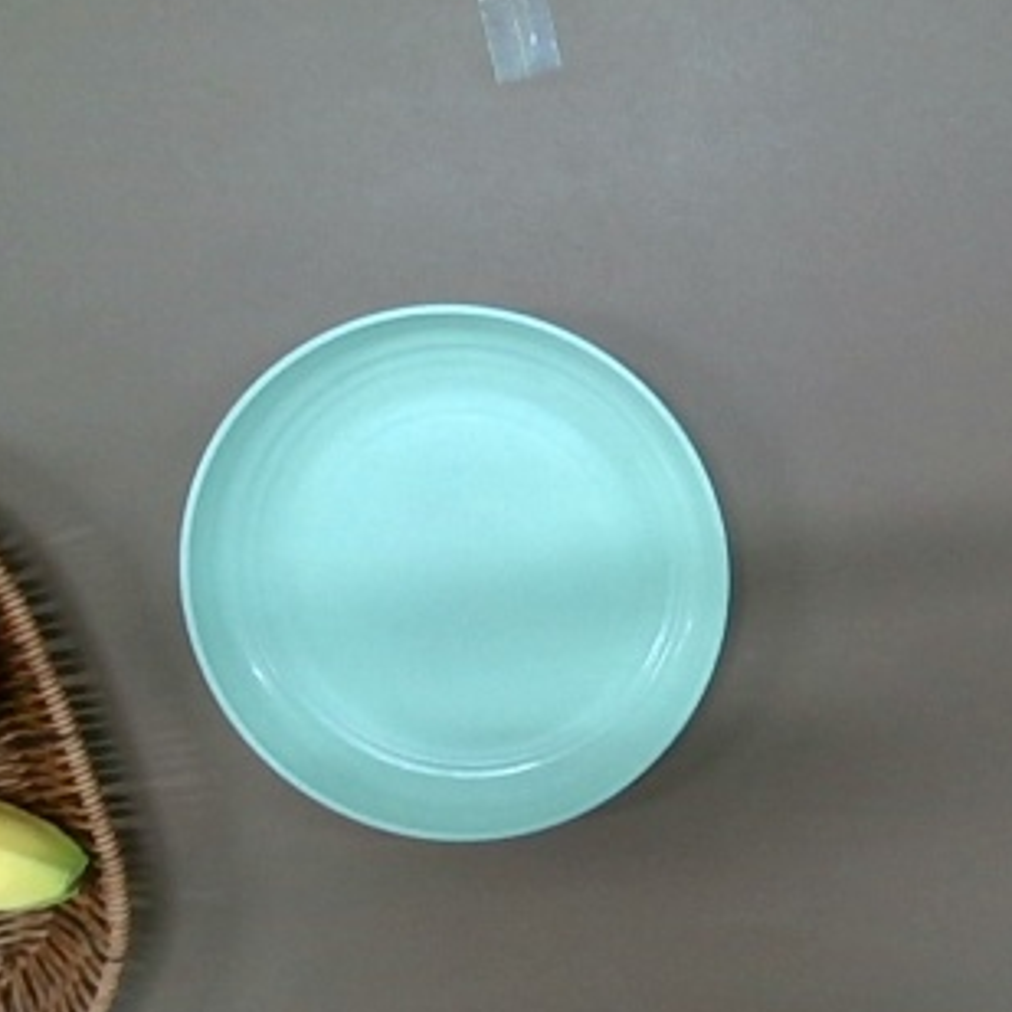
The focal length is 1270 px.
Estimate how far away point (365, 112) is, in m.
0.45
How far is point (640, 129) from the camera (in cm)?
45.2
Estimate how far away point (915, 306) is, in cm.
46.5
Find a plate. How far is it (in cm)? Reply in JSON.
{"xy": [460, 571], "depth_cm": 47.9}
